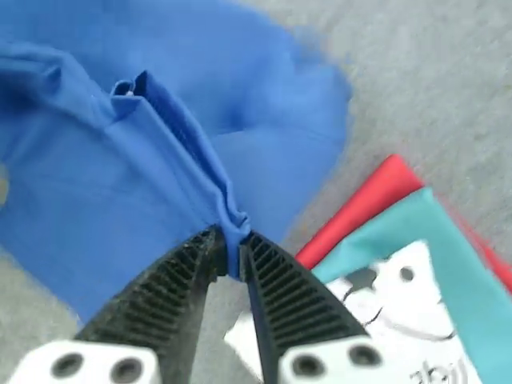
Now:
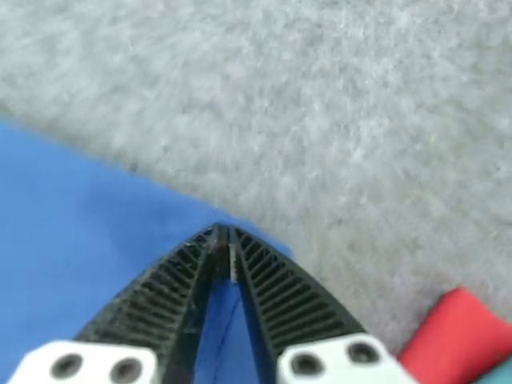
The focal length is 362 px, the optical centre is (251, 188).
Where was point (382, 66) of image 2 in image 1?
[379, 19]
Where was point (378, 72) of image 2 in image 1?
[376, 22]
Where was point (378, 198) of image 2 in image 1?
[365, 91]
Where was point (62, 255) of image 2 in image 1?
[202, 86]
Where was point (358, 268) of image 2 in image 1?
[348, 128]
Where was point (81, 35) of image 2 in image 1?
out of view
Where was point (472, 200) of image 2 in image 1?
[413, 102]
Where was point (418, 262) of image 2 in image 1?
[380, 132]
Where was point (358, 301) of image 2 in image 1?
[345, 147]
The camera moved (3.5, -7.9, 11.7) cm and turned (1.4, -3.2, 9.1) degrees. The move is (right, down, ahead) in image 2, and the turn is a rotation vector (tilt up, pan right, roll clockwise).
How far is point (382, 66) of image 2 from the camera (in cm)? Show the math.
In image 1: (379, 19)
Lens distortion: small
With the camera's turn undone = (379, 19) rotated by (-1.4, 3.2, -9.1) degrees = (372, 7)
Disparity in y = 7 - 66 = -59 px
Pixels from centre = 7 - 188 = -181 px
Depth = (focal length × move down - pixels from centre × move ahead) / disparity = (362 × (-7.9) - (-181) × 11.7) / (-59) = (-2859.8 - (-2117.7)) / (-59) = -742.1 / (-59) = 12.6 cm
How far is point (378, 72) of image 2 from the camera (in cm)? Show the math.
In image 1: (376, 22)
Lens distortion: small
With the camera's turn undone = (376, 22) rotated by (-1.4, 3.2, -9.1) degrees = (370, 10)
Disparity in y = 10 - 72 = -62 px
Pixels from centre = 10 - 188 = -178 px
Depth = (focal length × move down - pixels from centre × move ahead) / disparity = (362 × (-7.9) - (-178) × 11.7) / (-62) = (-2859.8 - (-2082.6)) / (-62) = -777.2 / (-62) = 12.5 cm
